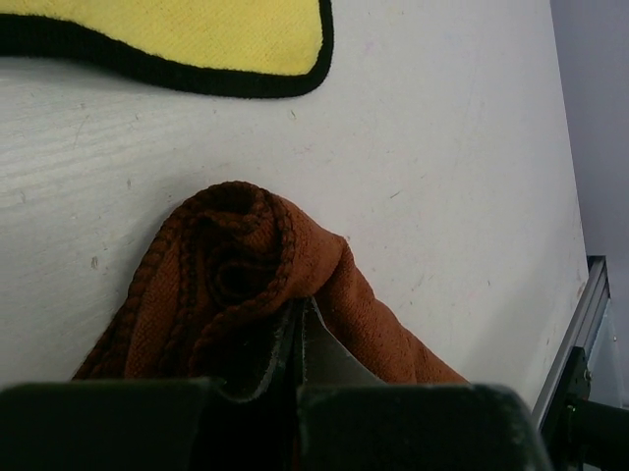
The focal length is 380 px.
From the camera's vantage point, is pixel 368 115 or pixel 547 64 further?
pixel 547 64

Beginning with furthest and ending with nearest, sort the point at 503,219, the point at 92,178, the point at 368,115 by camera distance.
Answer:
1. the point at 503,219
2. the point at 368,115
3. the point at 92,178

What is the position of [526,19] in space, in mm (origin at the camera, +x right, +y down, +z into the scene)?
(213, -229, 393)

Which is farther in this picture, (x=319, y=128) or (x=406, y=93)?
(x=406, y=93)

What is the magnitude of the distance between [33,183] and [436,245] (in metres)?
0.220

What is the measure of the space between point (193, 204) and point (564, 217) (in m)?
0.488

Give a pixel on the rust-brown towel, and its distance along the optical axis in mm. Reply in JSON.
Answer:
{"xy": [236, 265], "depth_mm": 127}

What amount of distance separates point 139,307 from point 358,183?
124mm

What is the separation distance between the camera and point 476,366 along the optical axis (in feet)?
0.964

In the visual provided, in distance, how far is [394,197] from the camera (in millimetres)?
225

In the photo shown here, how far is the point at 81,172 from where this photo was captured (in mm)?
115

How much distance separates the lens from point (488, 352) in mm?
312

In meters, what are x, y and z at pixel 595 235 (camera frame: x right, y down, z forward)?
(0.422, -0.006, 0.583)

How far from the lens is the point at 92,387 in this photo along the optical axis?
0.110 feet

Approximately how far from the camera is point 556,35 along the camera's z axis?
0.497m

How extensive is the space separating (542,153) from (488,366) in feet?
0.814

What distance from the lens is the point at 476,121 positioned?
304 millimetres

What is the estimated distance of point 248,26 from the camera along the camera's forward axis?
0.154m
